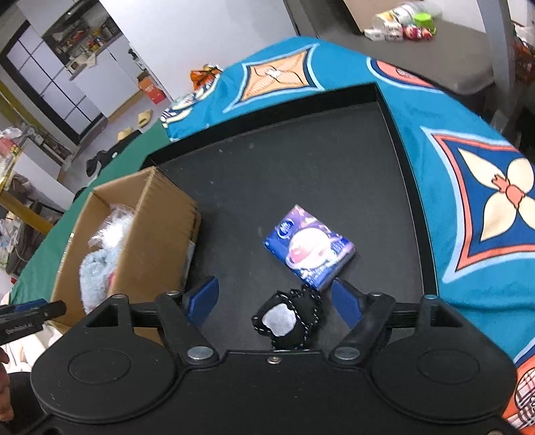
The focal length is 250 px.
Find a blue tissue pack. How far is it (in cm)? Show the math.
Pixel: (314, 253)
Opposite edges: (291, 269), (327, 226)
Apparent size = √((327 - 291)² + (269 - 226)²) = 56 px
True size ≈ 4.8 cm
Depth = focal length × true size / apparent size = 250 × 4.8 / 56 = 21.4 cm
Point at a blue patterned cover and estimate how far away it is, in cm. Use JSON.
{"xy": [474, 181], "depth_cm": 19.4}
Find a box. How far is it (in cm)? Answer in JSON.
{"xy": [153, 266], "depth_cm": 21.6}
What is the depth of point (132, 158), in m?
0.499
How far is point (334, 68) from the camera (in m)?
0.367
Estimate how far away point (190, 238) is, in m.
0.271
